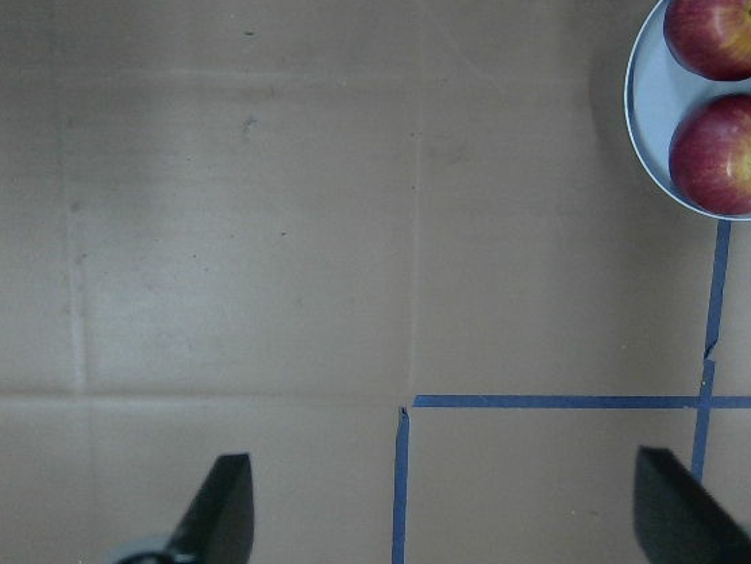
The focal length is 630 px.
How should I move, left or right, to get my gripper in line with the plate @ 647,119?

Right.

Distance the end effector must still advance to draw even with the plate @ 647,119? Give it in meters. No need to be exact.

0.30 meters.

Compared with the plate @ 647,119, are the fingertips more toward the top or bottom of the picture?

Bottom.

